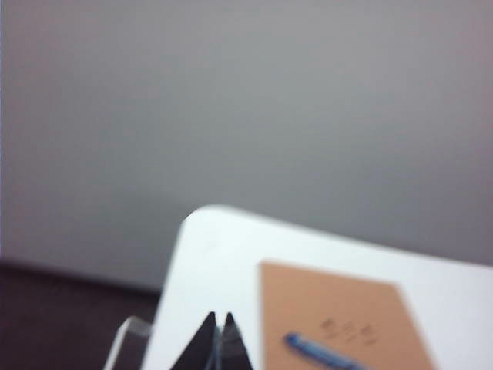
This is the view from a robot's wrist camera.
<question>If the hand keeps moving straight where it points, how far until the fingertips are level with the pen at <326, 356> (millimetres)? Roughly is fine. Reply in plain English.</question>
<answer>Only counting the approach direction, the pen at <326, 356> is forward of the fingertip plane by 146 mm.</answer>
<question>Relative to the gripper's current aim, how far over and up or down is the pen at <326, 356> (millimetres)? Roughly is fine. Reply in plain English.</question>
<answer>Lining up the fingers on the pen at <326, 356> means moving them 76 mm right and 218 mm down.</answer>
